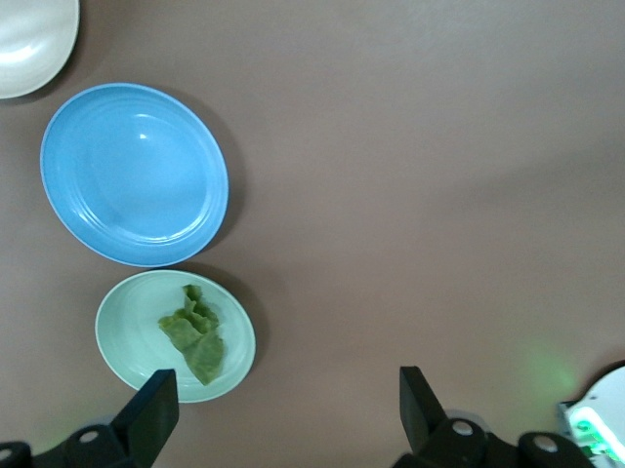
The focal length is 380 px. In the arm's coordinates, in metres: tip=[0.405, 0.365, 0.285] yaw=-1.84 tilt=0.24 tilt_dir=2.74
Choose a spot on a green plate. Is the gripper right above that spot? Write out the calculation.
Green plate: pixel (131, 342)
Where the gripper would land: (310, 201)
Offset right in the image ≈ -0.234 m
Offset up in the image ≈ -0.183 m
Image right, in the arm's axes = (cos(yaw), sin(yaw)) = (cos(-1.84), sin(-1.84)) = (-0.266, -0.964)
Image up, in the arm's axes = (-sin(yaw), cos(yaw)) = (0.964, -0.266)
Move = offset right · image right + offset up · image up = -0.234 · (-0.266, -0.964) + (-0.183) · (0.964, -0.266) = (-0.114, 0.274) m
Goal = tip + move = (0.405, 0.365) + (-0.114, 0.274) = (0.291, 0.639) m
Length of the move = √((-0.114)² + 0.274²) = 0.297 m
Lined up (within 0.02 m)? 0.297 ≥ 0.02, so no
